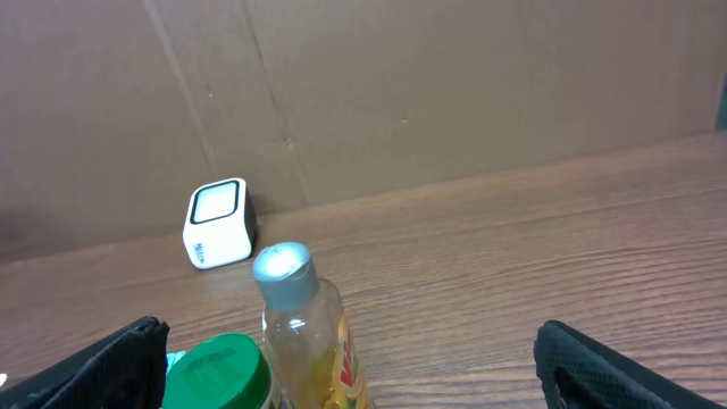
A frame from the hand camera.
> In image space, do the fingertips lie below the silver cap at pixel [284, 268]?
yes
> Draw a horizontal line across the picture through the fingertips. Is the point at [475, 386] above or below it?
below
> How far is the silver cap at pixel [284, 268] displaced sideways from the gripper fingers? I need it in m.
left 0.038 m
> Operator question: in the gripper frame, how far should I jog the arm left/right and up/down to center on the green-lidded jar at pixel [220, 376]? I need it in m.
left 0.090 m; down 0.127 m
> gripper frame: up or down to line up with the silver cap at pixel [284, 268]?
down
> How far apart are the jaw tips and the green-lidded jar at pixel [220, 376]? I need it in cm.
roughly 18.2 cm
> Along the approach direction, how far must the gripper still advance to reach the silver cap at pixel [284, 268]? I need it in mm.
roughly 81 mm
